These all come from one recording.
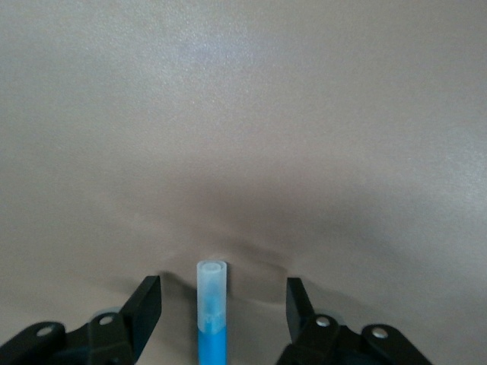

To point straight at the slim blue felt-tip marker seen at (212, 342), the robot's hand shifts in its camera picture down.
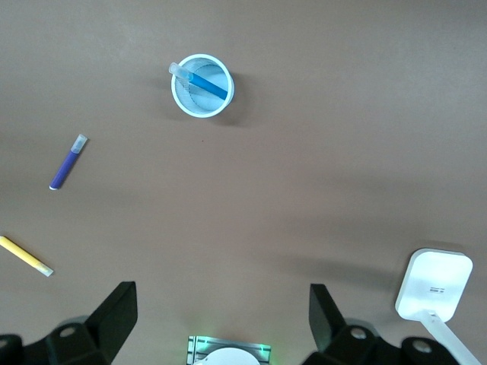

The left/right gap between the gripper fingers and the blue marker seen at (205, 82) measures 5 cm to the left.
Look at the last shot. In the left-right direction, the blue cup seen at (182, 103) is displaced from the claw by 8 cm to the left.
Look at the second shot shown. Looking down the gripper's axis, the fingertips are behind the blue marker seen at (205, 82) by 32 cm.
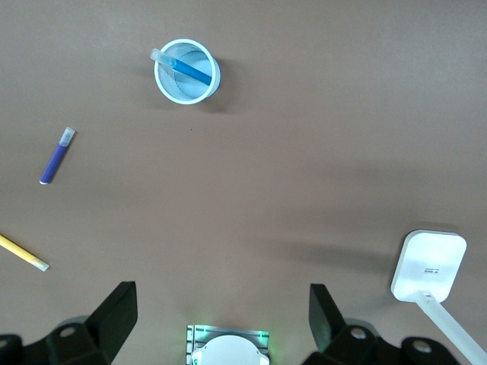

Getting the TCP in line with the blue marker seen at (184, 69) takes 8 cm to the left and 20 cm up.
